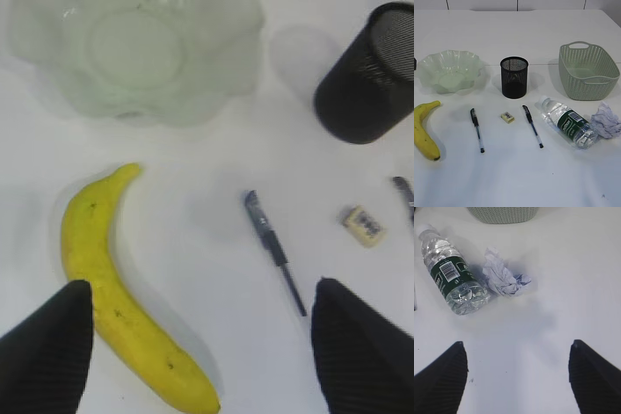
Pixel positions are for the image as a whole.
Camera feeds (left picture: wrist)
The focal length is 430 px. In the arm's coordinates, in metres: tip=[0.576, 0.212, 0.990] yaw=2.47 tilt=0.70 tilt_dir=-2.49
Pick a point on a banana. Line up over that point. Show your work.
Banana: at (129, 317)
Spot straight below the gripper: (144, 328)
Gap right in the picture ≈ -0.011 m
Gap up in the picture ≈ 0.007 m
Picture right, in the arm's axes = (cos(yaw), sin(yaw)) = (cos(2.47), sin(2.47)) = (-0.783, 0.622)
Picture up, in the arm's axes = (-sin(yaw), cos(yaw)) = (-0.622, -0.783)
Move = gap right × picture right + gap up × picture up = -0.011 × (-0.783, 0.622) + 0.007 × (-0.622, -0.783) = (0.004, -0.012) m
Goal = tip + move = (0.576, 0.212) + (0.004, -0.012) = (0.580, 0.200) m
Length of the move = √(0.004² + (-0.012)²) = 0.013 m
Lined up to begin with (within 0.02 m)? 0.013 < 0.02, so yes
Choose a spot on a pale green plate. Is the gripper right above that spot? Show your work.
Pale green plate: at (133, 57)
Spot straight below the gripper: (144, 328)
Gap right in the picture ≈ -0.016 m
Gap up in the picture ≈ 0.242 m
Picture right, in the arm's axes = (cos(yaw), sin(yaw)) = (cos(2.47), sin(2.47)) = (-0.783, 0.622)
Picture up, in the arm's axes = (-sin(yaw), cos(yaw)) = (-0.622, -0.783)
Move = gap right × picture right + gap up × picture up = -0.016 × (-0.783, 0.622) + 0.242 × (-0.622, -0.783) = (-0.138, -0.199) m
Goal = tip + move = (0.576, 0.212) + (-0.138, -0.199) = (0.438, 0.013) m
Length of the move = √((-0.138)² + (-0.199)²) = 0.242 m
Lined up (within 0.02 m)? 0.242 ≥ 0.02, so no
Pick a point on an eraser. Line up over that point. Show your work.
Eraser: at (364, 227)
Spot straight below the gripper: (144, 328)
Gap right in the picture ≈ 0.194 m
Gap up in the picture ≈ 0.087 m
Picture right, in the arm's axes = (cos(yaw), sin(yaw)) = (cos(2.47), sin(2.47)) = (-0.783, 0.622)
Picture up, in the arm's axes = (-sin(yaw), cos(yaw)) = (-0.622, -0.783)
Move = gap right × picture right + gap up × picture up = 0.194 × (-0.783, 0.622) + 0.087 × (-0.622, -0.783) = (-0.206, 0.053) m
Goal = tip + move = (0.576, 0.212) + (-0.206, 0.053) = (0.370, 0.265) m
Length of the move = √((-0.206)² + 0.053²) = 0.213 m
Lined up to begin with (within 0.02 m)? 0.213 ≥ 0.02, so no
